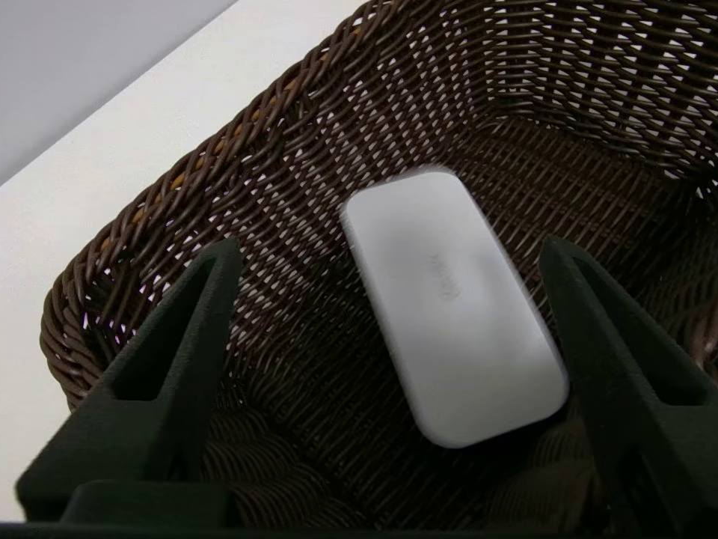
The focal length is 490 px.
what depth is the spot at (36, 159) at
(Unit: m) 0.396 m.
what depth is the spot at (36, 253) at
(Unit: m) 0.343 m.
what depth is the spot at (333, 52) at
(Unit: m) 0.249 m.
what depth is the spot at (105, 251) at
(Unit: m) 0.212 m.
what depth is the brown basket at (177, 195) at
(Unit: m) 0.225 m.
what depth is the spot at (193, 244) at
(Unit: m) 0.243 m.
